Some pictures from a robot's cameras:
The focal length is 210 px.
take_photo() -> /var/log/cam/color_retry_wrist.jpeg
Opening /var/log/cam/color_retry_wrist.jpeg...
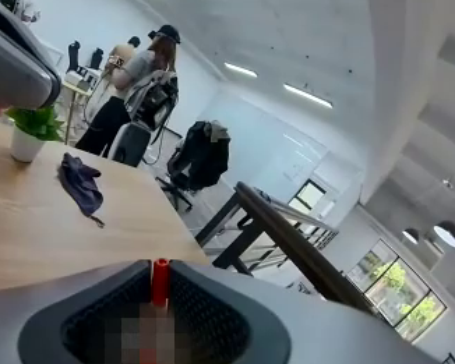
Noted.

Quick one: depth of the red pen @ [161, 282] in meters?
0.10 m
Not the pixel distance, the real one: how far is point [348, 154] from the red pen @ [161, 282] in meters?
5.03 m
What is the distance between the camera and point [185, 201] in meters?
2.71 m
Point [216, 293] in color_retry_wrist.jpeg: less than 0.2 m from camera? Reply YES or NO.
YES
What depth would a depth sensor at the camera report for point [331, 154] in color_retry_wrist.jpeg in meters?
4.59 m
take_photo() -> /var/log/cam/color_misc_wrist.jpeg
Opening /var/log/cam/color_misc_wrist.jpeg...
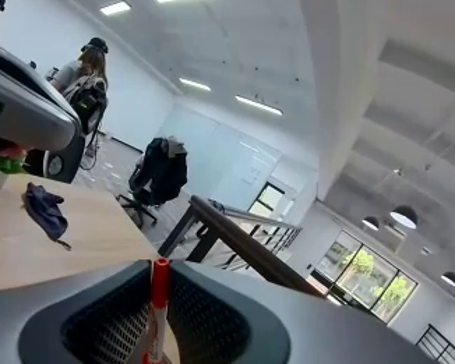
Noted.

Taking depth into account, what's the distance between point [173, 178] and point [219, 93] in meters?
4.29 m
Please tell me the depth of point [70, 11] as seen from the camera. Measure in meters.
2.90 m
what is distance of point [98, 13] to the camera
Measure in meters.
3.30 m
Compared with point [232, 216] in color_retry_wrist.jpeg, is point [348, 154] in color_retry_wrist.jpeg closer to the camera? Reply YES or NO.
NO
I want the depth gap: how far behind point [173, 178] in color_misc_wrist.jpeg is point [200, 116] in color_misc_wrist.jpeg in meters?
3.57 m
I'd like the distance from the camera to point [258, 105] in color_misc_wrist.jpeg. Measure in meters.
4.33 m
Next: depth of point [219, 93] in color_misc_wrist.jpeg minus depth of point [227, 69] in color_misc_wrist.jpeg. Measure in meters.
0.82 m
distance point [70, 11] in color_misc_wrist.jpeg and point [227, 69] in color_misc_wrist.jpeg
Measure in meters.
4.03 m
